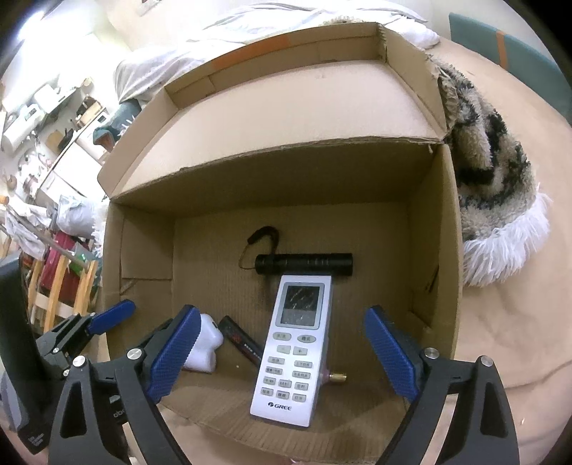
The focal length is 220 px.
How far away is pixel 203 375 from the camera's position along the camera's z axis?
0.628ft

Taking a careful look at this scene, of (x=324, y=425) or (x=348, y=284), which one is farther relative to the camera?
(x=348, y=284)

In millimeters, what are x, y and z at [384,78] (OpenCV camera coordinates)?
(79, -134, 122)

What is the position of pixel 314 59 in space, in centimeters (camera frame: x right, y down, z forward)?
(3.3, -20.9, 17.6)

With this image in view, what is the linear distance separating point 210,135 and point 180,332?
0.136 meters

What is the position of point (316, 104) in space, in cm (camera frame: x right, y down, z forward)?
(2.1, -9.4, 12.1)

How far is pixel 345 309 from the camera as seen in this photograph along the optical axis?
18.6 centimetres

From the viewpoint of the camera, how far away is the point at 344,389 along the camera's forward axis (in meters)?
0.168

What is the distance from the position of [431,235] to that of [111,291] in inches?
11.19

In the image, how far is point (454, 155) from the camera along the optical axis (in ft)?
0.535

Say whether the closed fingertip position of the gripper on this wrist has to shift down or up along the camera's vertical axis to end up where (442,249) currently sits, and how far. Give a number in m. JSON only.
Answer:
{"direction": "up", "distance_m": 0.035}

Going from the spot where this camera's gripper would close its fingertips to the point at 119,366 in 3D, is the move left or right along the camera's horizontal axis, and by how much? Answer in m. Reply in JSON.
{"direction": "left", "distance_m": 0.062}

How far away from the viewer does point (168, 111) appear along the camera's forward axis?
0.238 meters

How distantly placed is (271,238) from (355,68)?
0.188 metres

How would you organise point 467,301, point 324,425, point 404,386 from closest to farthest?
1. point 404,386
2. point 324,425
3. point 467,301

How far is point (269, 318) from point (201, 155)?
159 mm

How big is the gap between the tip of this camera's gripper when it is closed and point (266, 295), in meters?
0.087

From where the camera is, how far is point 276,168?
13.0 centimetres

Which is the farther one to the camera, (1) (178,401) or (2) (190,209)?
(2) (190,209)

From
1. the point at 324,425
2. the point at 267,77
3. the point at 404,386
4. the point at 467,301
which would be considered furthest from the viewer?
the point at 267,77

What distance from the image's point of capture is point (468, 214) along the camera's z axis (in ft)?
0.518

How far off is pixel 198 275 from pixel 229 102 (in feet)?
0.638

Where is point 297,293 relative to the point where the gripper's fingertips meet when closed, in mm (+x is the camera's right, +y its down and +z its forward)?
(10, 1, 49)

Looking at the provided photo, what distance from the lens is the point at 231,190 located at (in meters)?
0.171

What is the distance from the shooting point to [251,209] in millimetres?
227

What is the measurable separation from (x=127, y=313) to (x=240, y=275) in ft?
0.428
